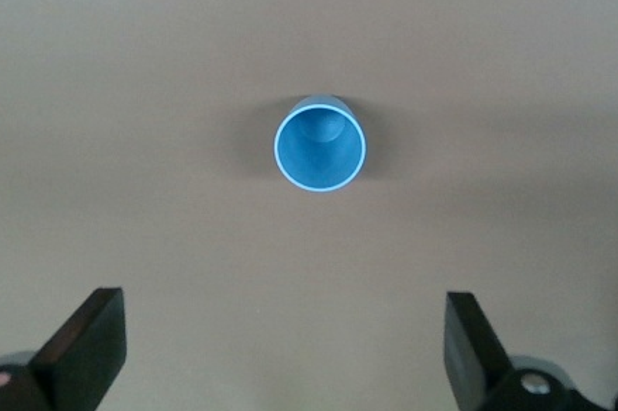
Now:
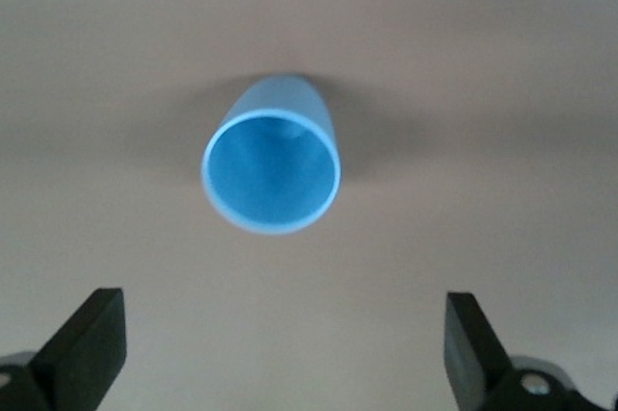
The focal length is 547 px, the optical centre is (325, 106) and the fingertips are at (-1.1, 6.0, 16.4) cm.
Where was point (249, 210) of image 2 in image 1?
[300, 178]
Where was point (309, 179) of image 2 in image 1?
[341, 161]
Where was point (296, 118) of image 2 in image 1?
[339, 111]
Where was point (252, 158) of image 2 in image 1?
[300, 151]
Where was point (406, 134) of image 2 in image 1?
[409, 142]
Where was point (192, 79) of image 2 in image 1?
[258, 97]
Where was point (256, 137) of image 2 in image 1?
[303, 141]
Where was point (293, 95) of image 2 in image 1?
[333, 102]
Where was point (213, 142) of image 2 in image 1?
[282, 127]
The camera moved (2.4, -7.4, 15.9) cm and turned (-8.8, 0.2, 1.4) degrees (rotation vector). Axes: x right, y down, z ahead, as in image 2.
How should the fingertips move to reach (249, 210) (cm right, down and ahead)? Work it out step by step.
Match in image 1: (300, 178)
Lens distortion: small
Without the rotation = (300, 178) rotated by (8.8, -0.2, -1.4) degrees = (299, 94)
Shift in y = 94 − 210 = -116 px
Pixels from centre = 94 − 106 = -12 px
Depth = (focal length × move down − pixels from centre × move ahead) ÷ shift = (547 × (-7.4) − (-12) × 15.9) ÷ (-116) = (-4047.8 − (-190.8)) ÷ (-116) = -3857 ÷ (-116) = 33.2 cm
Right of the camera = (x − centre x) × depth ÷ focal length = (249 − 325) × 33.2 ÷ 547 = -4.6 cm
Down from the camera = (y − centre y) × depth ÷ focal length = (210 − 106) × 33.2 ÷ 547 = 6.3 cm
Offset = (right, down, depth) − fingertips = (-4.6, 6.3, 33.2) − (-1.1, 6.0, 16.4) = (-3.5, 0.3, 16.8) cm
Between the fingers? no
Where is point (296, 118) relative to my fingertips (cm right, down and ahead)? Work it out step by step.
Match in image 1: (339, 111)
Lens distortion: small
Without the rotation = (339, 111) rotated by (8.8, -0.2, -1.4) degrees = (336, 26)
Shift in y = 26 − 118 = -92 px
Pixels from centre = 26 − 106 = -80 px
Depth = (focal length × move down − pixels from centre × move ahead) ÷ shift = (547 × (-7.4) − (-80) × 15.9) ÷ (-92) = (-4047.8 − (-1272)) ÷ (-92) = -2775.8 ÷ (-92) = 30.2 cm
Right of the camera = (x − centre x) × depth ÷ focal length = (296 − 325) × 30.2 ÷ 547 = -1.6 cm
Down from the camera = (y − centre y) × depth ÷ focal length = (118 − 106) × 30.2 ÷ 547 = 0.7 cm
Offset = (right, down, depth) − fingertips = (-1.6, 0.7, 30.2) − (-1.1, 6.0, 16.4) = (-0.5, -5.3, 13.8) cm
Between the fingers? no
